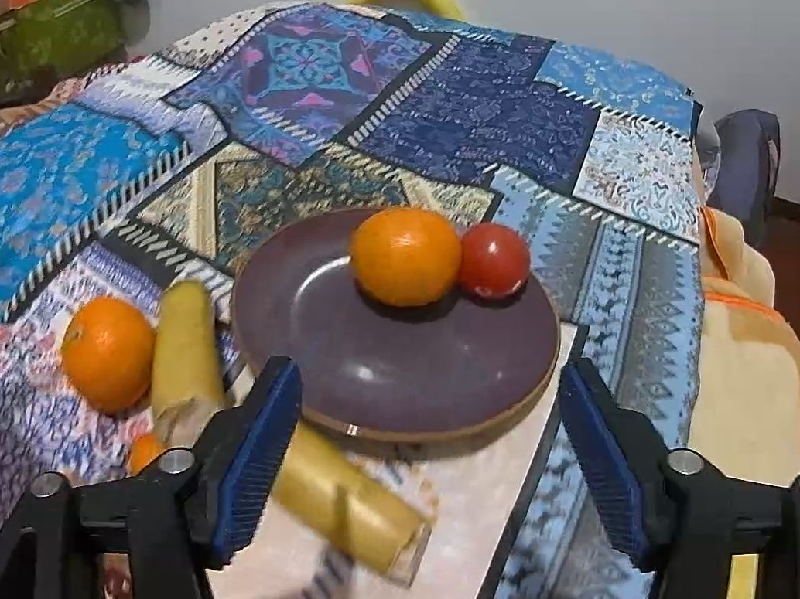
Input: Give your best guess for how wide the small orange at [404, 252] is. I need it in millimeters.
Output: About 63 mm across.
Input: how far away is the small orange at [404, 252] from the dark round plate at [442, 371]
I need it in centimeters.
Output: roughly 6.9 cm
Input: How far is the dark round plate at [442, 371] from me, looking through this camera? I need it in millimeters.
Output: 258 mm from the camera.
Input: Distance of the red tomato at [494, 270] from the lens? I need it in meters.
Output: Its depth is about 0.287 m.
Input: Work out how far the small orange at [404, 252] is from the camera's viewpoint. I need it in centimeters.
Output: The camera is 26.4 cm from the small orange at [404, 252].
